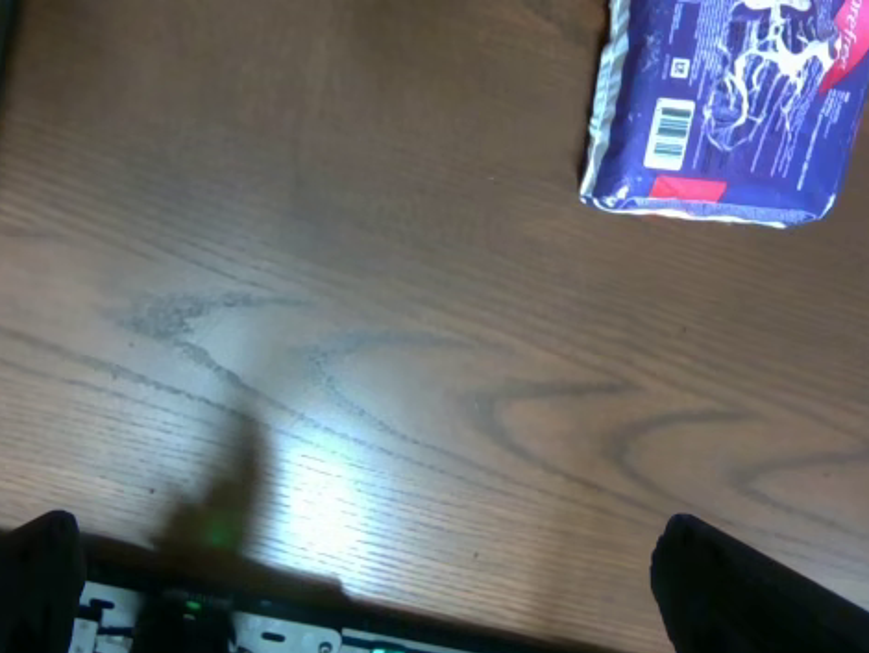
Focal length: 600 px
1. depth from camera for the packet at <733, 93>
[inches] Digits only.
11.4
2. how much do we shift the wrist sideways to center the fingers on the barcode at <675, 110>
[inches]
right 6.0
3. What advance is still needed to bring the fingertips level with the barcode at <675, 110> in inches? Digits only.
9.4
4. What direction, left or right, puts the gripper in line with the packet at <733, 93>?
right
